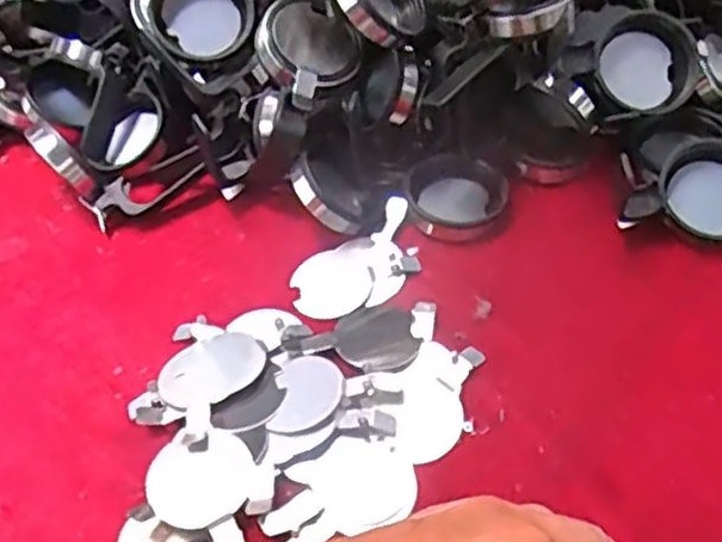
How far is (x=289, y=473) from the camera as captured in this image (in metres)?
0.44

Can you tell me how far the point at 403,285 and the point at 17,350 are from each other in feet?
0.84

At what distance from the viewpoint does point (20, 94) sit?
660 millimetres

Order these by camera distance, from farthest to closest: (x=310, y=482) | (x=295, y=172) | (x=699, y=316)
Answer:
(x=295, y=172) → (x=699, y=316) → (x=310, y=482)

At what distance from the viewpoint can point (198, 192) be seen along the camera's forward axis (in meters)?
0.61

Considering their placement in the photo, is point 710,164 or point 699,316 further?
point 710,164

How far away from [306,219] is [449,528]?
0.994 ft

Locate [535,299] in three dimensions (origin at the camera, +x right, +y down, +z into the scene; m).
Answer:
(0.112, 0.018, 0.513)

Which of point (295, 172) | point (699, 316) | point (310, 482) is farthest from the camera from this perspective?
point (295, 172)

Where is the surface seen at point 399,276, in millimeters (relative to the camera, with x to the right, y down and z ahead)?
(26, 4, 537)

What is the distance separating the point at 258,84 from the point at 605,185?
0.26 meters

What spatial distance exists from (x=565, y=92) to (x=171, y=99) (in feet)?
1.00

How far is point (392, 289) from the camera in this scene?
0.53 metres

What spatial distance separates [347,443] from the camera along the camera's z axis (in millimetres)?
454

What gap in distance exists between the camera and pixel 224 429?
45.4cm

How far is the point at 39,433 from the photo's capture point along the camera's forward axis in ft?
1.55

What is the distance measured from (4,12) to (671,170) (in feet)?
1.76

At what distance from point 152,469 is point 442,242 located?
0.807ft

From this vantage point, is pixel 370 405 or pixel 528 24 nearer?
pixel 370 405

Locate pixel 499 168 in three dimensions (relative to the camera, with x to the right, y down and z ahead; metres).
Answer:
(0.102, -0.075, 0.586)

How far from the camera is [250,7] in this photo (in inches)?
22.44

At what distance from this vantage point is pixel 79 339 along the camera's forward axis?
520mm

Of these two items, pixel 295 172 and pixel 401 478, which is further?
pixel 295 172
